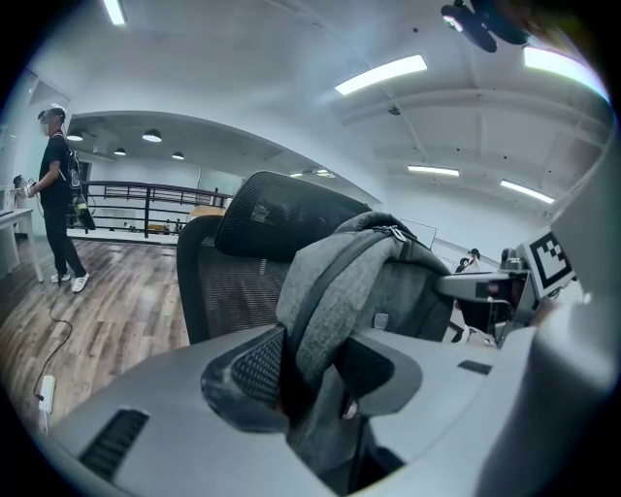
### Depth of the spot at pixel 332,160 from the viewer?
About 3.43 m.

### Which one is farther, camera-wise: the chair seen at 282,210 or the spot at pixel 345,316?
That's the chair seen at 282,210.

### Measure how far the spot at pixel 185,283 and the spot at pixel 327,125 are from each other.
About 4.21 m.

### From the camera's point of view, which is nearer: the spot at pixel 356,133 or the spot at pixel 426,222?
The spot at pixel 356,133 is closer.

